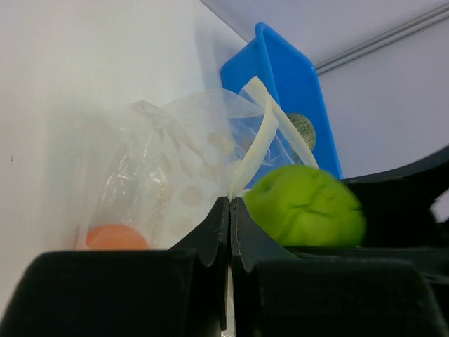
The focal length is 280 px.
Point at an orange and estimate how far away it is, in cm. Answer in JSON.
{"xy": [106, 236], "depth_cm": 29.7}
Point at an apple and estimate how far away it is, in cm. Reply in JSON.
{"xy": [298, 203], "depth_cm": 14.4}
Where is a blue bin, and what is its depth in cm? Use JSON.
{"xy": [289, 76], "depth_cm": 72.9}
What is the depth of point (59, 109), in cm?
30.9
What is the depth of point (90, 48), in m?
0.359
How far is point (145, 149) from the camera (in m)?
0.383
